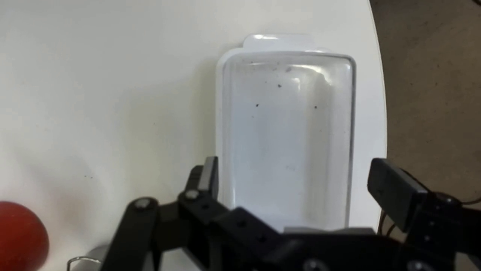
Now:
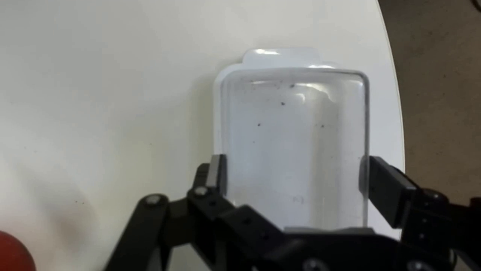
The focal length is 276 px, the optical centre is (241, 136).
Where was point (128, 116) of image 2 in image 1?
[134, 96]
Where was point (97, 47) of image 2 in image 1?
[104, 29]
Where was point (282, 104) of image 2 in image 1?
[279, 86]
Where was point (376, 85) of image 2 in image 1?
[363, 70]
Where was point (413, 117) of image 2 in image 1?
[405, 106]
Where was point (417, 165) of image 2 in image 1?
[407, 152]
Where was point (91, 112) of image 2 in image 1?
[99, 92]
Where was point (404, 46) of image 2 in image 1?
[399, 35]
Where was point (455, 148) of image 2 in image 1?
[445, 137]
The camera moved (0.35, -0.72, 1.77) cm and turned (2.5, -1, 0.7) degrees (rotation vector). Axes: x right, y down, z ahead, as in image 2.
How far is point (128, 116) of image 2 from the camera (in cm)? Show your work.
Same point in image 1: (134, 96)
Lens distortion: small
With the camera's turn undone = (134, 96) rotated by (-2.5, 1, -0.7) degrees = (140, 110)
Parallax in x = 140 - 128 = 12 px
Pixels from centre = 140 - 241 = -101 px
Depth = (focal length * move right - pixels from centre * move ahead) / parallax = (276 * 0.35 - (-101) * 1.77) / 12 = (96.6 - (-178.77)) / 12 = 275.37 / 12 = 22.9 cm
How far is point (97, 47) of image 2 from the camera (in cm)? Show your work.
Same point in image 1: (104, 29)
Lens distortion: small
With the camera's turn undone = (104, 29) rotated by (-2.5, 1, -0.7) degrees = (111, 45)
Parallax in x = 111 - 97 = 14 px
Pixels from centre = 111 - 241 = -130 px
Depth = (focal length * move right - pixels from centre * move ahead) / parallax = (276 * 0.35 - (-130) * 1.77) / 14 = (96.6 - (-230.1)) / 14 = 326.7 / 14 = 23.3 cm
